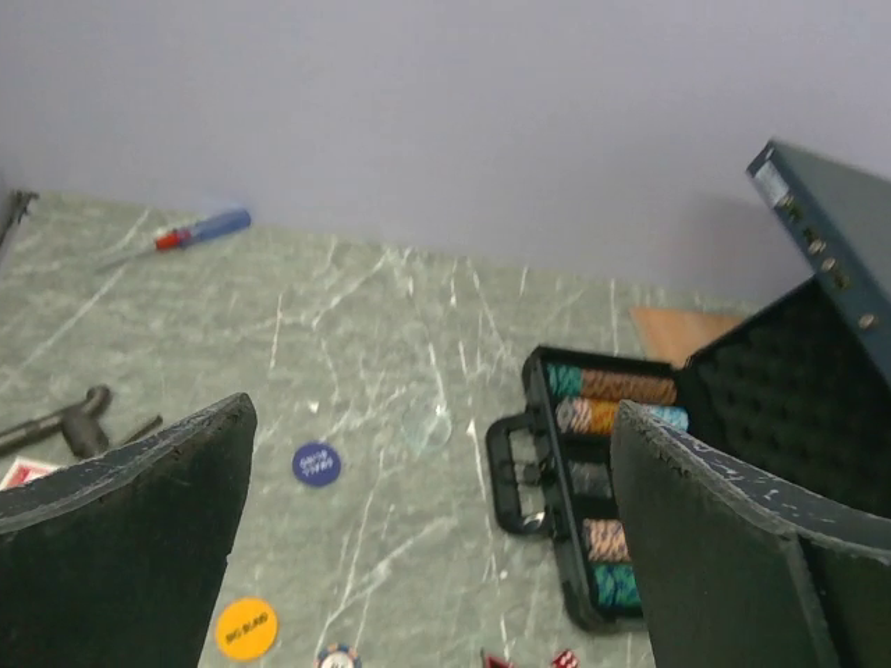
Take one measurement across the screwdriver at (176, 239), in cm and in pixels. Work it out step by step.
Actual size ≈ 17.6 cm
Edge pixels: (102, 264), (249, 215)
Size in pixels = √((249 - 102)² + (264 - 215)²) = 155 px
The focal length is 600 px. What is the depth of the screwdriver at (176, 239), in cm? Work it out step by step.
Depth = focal length × actual size / size in pixels = 600 × 17.6 / 155 = 68.1 cm
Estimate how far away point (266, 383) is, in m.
0.64
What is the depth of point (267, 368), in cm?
65.0
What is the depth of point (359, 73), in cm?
64.2
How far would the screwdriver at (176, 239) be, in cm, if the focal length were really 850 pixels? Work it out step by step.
Depth = focal length × actual size / size in pixels = 850 × 17.6 / 155 = 96.5 cm
